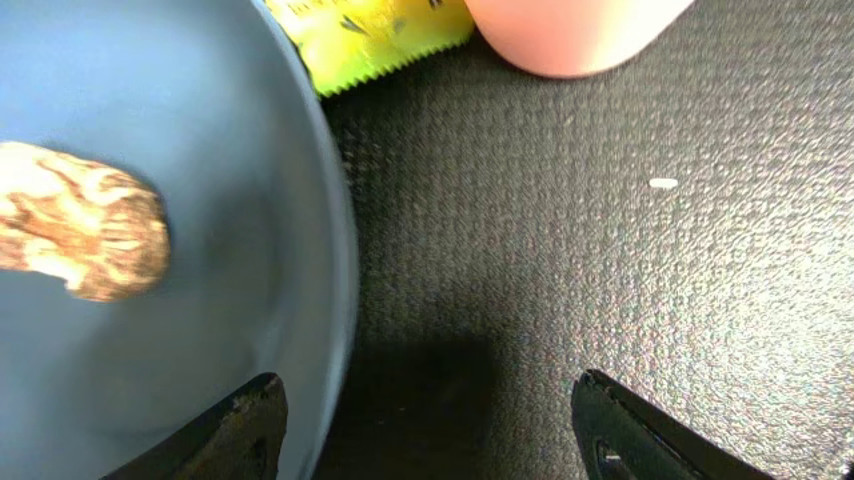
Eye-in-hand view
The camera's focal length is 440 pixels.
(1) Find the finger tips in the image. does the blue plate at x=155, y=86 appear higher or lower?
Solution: higher
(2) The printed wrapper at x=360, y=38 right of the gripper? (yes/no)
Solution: no
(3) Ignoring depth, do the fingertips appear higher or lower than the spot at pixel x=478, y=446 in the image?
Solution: higher
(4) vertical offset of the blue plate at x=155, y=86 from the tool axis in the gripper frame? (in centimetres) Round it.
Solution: up: 6 cm
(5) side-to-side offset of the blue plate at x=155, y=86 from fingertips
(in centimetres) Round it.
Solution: left: 9 cm
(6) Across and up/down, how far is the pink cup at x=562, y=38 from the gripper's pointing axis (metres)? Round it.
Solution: right: 0.03 m and up: 0.07 m
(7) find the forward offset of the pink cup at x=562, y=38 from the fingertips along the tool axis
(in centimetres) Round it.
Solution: about 4 cm
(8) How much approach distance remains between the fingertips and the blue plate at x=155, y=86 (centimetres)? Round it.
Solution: about 8 cm
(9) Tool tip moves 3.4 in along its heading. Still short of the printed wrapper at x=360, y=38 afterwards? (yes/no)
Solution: no
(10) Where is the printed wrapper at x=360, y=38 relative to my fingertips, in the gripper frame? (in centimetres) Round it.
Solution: left: 2 cm, up: 7 cm and forward: 5 cm
